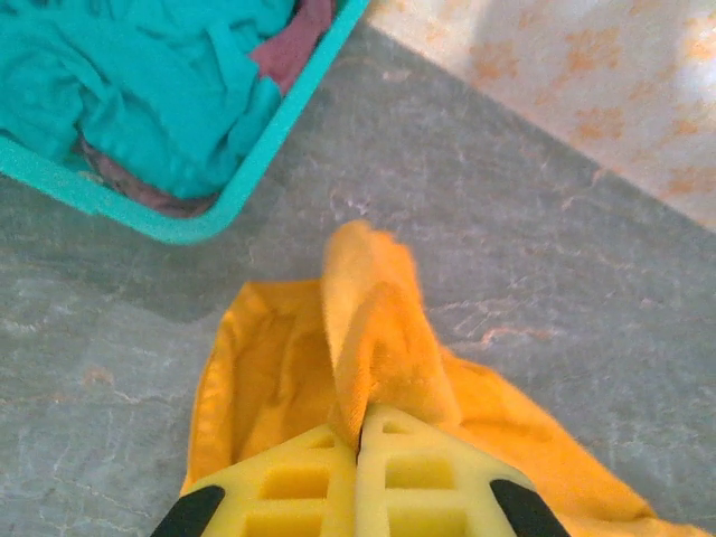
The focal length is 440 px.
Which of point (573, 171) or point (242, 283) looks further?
point (573, 171)

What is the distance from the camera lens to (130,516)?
10.85 inches

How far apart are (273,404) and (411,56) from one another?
40.2 cm

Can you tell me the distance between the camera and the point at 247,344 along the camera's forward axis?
0.290 m

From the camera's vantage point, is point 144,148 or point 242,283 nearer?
point 144,148

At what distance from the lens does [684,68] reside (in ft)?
1.373

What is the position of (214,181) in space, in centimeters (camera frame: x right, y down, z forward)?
(-9.7, -6.1, 30.7)

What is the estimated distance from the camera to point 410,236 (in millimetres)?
410

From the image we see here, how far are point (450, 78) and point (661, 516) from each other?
1.594 ft

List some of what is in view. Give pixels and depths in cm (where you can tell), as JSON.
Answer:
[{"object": "teal shirt", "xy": [169, 101], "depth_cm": 31.1}, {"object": "basket", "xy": [285, 118], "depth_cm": 28.0}, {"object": "orange shirt", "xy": [380, 337]}]

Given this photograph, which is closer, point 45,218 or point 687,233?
point 45,218

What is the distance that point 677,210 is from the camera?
0.555m

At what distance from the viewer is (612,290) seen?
47.4cm

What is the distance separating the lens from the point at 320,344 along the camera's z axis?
304 millimetres

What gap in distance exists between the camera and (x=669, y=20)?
388 mm

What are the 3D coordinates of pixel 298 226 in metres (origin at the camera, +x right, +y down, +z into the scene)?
(-0.046, -0.037, 0.377)

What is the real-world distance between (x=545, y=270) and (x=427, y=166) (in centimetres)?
16.1

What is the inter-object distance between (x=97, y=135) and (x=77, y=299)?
11.3cm
